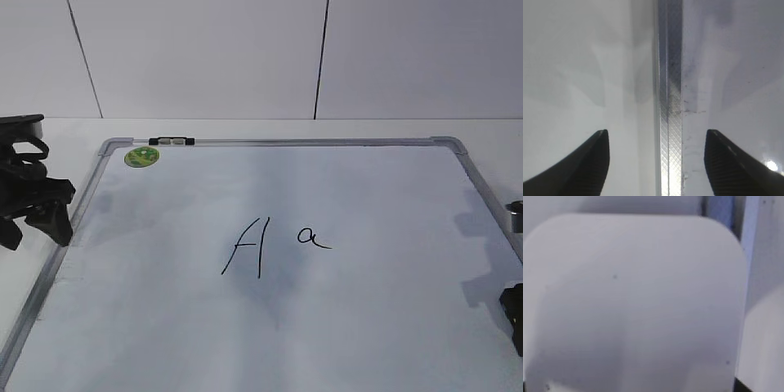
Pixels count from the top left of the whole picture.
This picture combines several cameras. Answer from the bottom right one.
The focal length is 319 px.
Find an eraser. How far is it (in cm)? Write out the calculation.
Pixel: (632, 308)
Opposite edges: (524, 352), (737, 352)
Size in the image = 737 − 524 = 213 px
Actual size ≈ 6.3 cm
Depth = focal length × actual size ÷ size in the image = 319 × 6.3 ÷ 213 = 9.4 cm
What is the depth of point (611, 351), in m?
0.094
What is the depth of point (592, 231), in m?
0.088
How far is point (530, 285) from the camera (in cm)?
8.9
